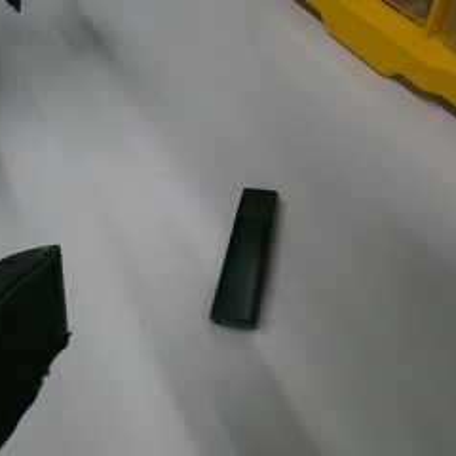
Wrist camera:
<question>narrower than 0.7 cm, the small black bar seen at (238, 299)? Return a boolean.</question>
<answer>False</answer>
